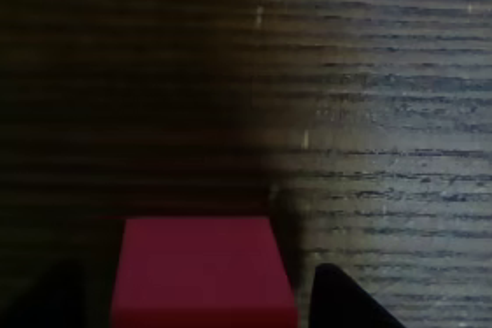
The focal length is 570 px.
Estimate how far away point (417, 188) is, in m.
0.102
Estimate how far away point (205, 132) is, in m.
0.099
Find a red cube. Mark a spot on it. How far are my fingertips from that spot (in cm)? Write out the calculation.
Where the fingertips would meet: at (192, 298), depth ≈ 9.6 cm
Red cube: at (205, 306), depth ≈ 7.7 cm
Ahead = object depth - fingertip depth = 7.7 - 9.6 = -1.9 cm
Right of the fingertips ≈ 0.2 cm
Down from the fingertips ≈ -0.6 cm
Distance = √(ahead² + right² + down²) = √((-1.9)² + 0.2² + (-0.6)²) = 2.0 cm
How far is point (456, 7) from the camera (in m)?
0.095
